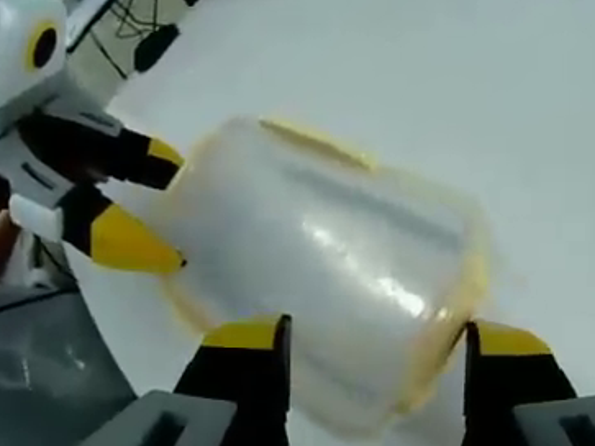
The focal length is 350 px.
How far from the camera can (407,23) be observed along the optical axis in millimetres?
267

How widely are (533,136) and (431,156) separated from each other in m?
0.070

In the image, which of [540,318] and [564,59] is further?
[564,59]

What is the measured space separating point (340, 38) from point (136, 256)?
0.269 meters

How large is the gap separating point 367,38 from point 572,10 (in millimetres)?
198

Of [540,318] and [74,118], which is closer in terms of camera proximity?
[540,318]

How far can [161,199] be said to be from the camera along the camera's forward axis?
12.65 inches

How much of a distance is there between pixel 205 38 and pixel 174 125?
6.52 inches

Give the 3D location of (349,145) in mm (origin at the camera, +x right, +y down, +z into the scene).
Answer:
(38, -56, 245)

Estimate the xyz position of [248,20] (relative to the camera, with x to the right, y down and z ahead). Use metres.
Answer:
(-0.077, -0.263, 0.404)

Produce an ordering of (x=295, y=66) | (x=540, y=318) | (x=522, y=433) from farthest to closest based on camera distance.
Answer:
(x=295, y=66), (x=540, y=318), (x=522, y=433)

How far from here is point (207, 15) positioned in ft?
1.594

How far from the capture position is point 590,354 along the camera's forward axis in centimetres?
12.4

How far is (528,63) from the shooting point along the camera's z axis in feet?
0.640

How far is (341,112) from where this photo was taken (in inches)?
10.26

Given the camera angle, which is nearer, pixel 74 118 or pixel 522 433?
pixel 522 433

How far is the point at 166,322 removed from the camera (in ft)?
0.889

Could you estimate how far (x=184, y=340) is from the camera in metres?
0.255

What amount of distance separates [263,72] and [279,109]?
66 mm

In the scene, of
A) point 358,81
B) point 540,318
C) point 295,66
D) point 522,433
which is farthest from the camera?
point 295,66

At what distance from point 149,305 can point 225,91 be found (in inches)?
9.06

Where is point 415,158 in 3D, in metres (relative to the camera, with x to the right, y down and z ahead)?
(0.077, -0.042, 0.215)

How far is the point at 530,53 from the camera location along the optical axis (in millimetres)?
197
